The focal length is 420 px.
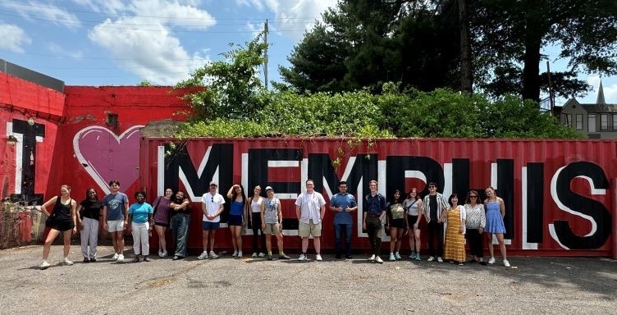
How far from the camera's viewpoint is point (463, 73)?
15.8 m

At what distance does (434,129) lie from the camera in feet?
37.8

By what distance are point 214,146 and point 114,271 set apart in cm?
333

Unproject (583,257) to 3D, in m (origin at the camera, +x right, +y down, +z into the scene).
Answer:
(6.09, 2.20, 9.39)

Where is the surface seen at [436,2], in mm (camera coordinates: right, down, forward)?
(5254, -6328, 17375)

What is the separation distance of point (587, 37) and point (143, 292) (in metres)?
15.8

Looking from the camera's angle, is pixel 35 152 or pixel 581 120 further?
pixel 581 120

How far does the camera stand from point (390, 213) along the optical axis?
9000 millimetres

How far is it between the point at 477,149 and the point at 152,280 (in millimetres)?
7213

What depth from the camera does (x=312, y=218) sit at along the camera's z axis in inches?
351

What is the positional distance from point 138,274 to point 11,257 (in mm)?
3885

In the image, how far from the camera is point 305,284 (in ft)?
22.4

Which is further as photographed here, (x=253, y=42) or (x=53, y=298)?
(x=253, y=42)

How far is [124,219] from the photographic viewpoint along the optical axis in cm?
897

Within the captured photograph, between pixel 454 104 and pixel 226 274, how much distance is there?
7.89 m

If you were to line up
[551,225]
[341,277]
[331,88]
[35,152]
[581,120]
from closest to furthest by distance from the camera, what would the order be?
1. [341,277]
2. [551,225]
3. [35,152]
4. [331,88]
5. [581,120]

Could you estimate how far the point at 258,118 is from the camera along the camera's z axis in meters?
12.5

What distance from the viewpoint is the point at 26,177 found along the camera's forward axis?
10914 mm

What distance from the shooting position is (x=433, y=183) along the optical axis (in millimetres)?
8953

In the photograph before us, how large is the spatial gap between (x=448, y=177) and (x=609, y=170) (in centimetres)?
360

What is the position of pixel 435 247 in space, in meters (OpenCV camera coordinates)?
(2.77, 1.97, 9.29)

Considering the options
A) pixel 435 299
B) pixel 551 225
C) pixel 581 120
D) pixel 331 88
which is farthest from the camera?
pixel 581 120

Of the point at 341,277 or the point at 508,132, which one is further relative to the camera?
the point at 508,132
